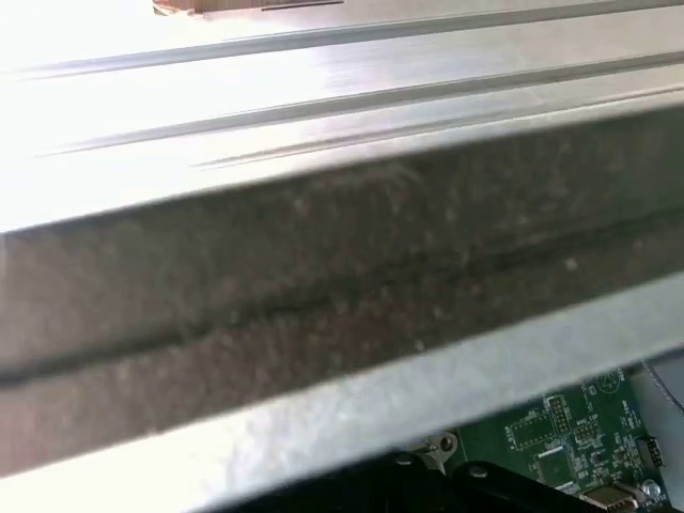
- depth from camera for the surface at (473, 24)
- 0.239 metres
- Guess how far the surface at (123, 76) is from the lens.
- 0.190 metres
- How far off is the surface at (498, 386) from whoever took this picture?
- 0.029 metres
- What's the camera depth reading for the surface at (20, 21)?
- 0.189 metres
